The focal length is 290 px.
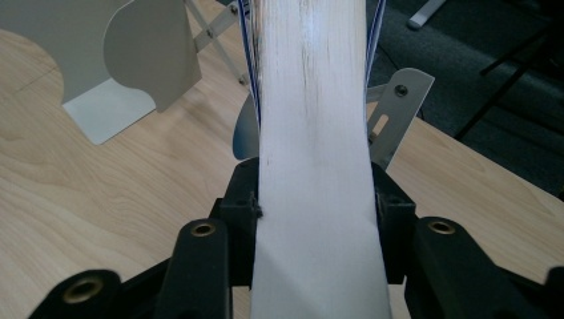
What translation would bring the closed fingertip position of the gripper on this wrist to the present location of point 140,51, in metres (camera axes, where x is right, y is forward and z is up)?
(-0.144, 0.162, 0.110)

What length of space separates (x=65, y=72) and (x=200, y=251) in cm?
39.2

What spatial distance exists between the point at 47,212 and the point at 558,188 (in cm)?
151.1

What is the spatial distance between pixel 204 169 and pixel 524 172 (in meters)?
1.287

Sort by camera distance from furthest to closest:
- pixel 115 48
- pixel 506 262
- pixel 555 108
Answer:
1. pixel 555 108
2. pixel 506 262
3. pixel 115 48

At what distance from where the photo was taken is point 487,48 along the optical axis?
141.3 cm

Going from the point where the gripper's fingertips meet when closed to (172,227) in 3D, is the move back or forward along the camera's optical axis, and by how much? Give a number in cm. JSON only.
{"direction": "forward", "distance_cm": 19.4}

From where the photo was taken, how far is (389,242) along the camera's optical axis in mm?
75

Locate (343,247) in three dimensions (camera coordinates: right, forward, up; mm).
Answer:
(15, 71, -22)

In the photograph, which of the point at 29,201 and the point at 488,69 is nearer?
the point at 29,201

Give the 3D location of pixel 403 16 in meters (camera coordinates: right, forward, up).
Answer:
(0.636, 1.496, 0.744)

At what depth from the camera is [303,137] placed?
0.082 metres

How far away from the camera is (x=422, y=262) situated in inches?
2.49

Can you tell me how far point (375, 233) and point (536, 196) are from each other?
1.299 feet

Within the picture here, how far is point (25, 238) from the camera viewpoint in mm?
293

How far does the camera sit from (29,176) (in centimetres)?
32.4

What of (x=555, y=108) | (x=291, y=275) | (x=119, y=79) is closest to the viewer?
(x=291, y=275)

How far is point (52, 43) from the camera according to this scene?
313 mm

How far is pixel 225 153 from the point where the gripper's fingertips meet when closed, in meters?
0.250

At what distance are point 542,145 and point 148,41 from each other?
1.484 meters

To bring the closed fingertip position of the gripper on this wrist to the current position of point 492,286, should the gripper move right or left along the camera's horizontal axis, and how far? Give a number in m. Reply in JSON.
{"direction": "right", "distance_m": 0.029}

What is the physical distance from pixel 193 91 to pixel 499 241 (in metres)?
0.412

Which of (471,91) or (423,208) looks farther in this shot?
(471,91)

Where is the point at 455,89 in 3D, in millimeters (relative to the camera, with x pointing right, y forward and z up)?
(776, 1282, 311)

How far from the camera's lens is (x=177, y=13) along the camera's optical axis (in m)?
0.284

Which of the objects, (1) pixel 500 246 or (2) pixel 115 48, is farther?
(1) pixel 500 246

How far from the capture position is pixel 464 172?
357mm
